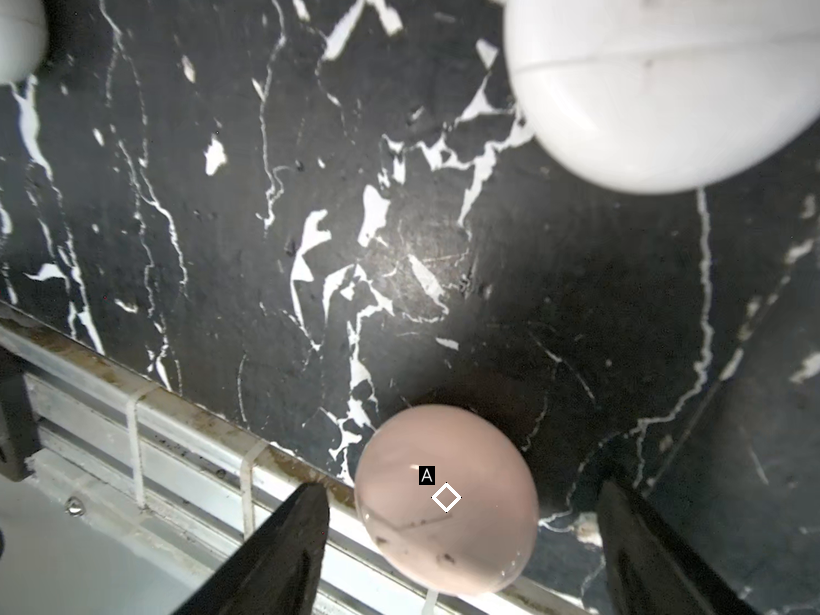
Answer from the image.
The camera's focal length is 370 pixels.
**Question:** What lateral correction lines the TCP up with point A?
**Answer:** 0.5 cm left

